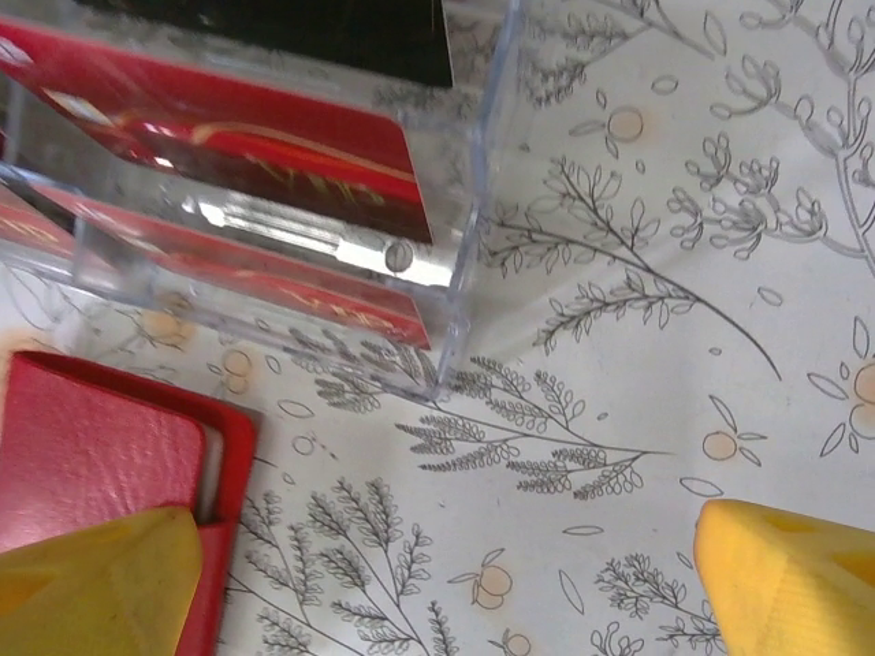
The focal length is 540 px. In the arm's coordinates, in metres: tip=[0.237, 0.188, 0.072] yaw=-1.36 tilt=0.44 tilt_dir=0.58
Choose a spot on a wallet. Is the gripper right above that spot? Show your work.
Wallet: at (101, 443)
Going straight down, the gripper lands at: (480, 446)
Gap right in the picture ≈ -0.108 m
Gap up in the picture ≈ 0.002 m
Picture right, in the arm's axes = (cos(yaw), sin(yaw)) = (cos(-1.36), sin(-1.36)) = (0.209, -0.978)
Picture up, in the arm's axes = (-sin(yaw), cos(yaw)) = (0.978, 0.209)
Move = gap right × picture right + gap up × picture up = -0.108 × (0.209, -0.978) + 0.002 × (0.978, 0.209) = (-0.021, 0.106) m
Goal = tip + move = (0.237, 0.188) + (-0.021, 0.106) = (0.216, 0.294) m
Length of the move = √((-0.021)² + 0.106²) = 0.108 m
Lined up (within 0.02 m)? 0.108 ≥ 0.02, so no
